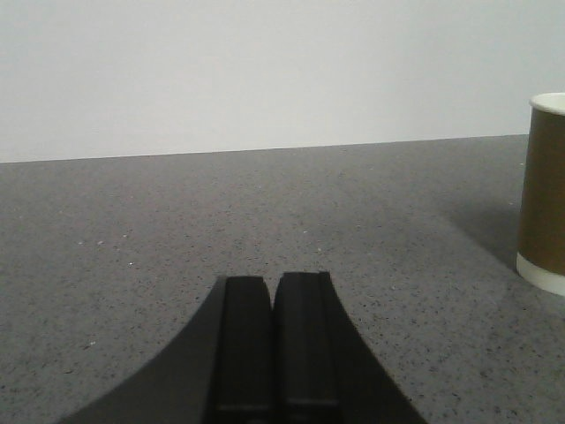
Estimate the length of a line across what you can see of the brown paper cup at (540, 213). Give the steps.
True span ≈ 14.1 cm
Opposite edges: (540, 94), (540, 288)
Span in pixels = 288 − 94 = 194 px
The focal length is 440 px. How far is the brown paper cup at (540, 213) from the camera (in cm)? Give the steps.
Depth = focal length × true span / span in pixels = 440 × 14.1 / 194 = 32.0 cm
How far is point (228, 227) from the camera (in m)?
0.41
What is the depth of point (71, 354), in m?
0.25
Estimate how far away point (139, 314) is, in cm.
28.8
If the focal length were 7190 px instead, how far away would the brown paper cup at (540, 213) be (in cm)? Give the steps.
Depth = focal length × true span / span in pixels = 7190 × 14.1 / 194 = 522.6 cm
